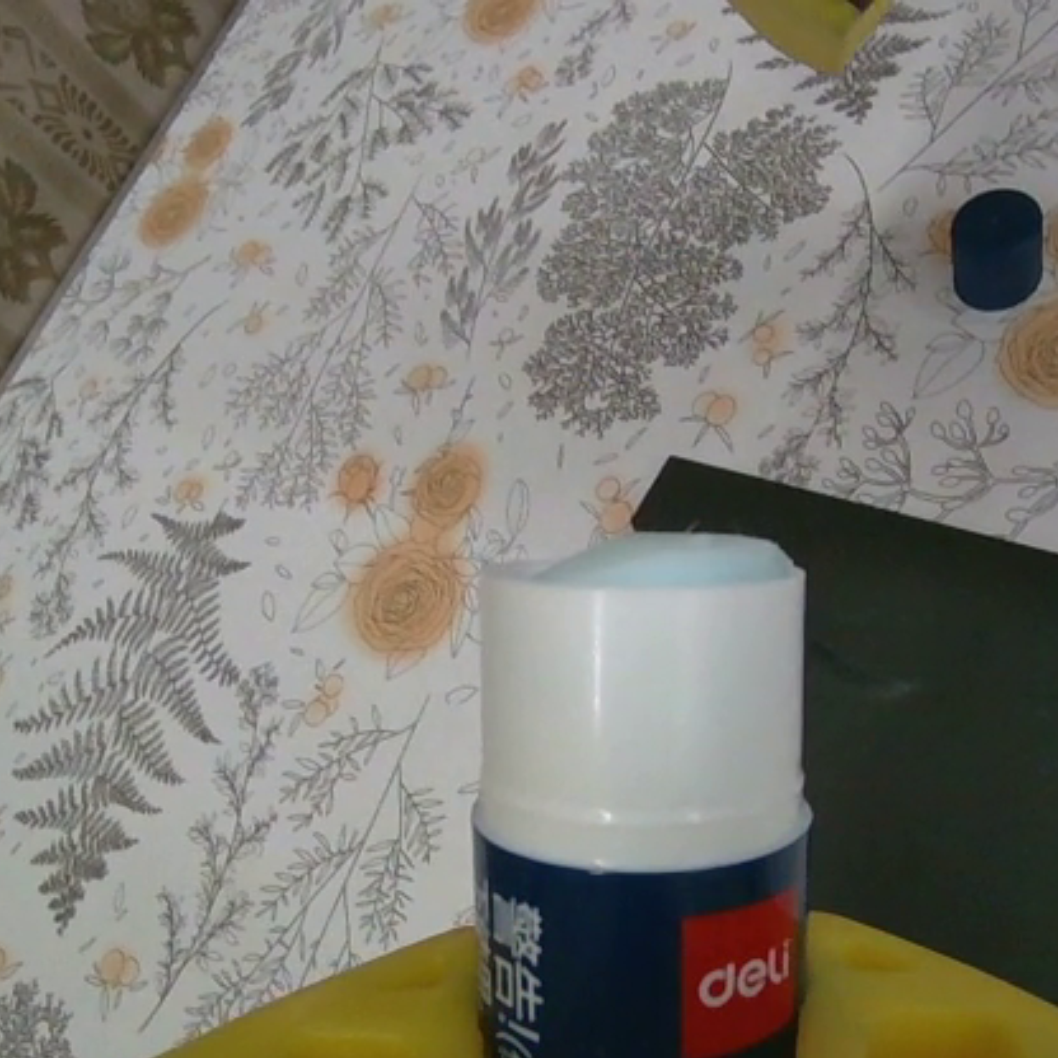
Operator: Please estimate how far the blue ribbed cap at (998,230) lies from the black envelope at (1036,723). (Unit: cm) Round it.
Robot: About 14 cm apart.
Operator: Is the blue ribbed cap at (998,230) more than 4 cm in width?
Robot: Nope.
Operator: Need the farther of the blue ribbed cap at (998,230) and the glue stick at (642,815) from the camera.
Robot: the blue ribbed cap
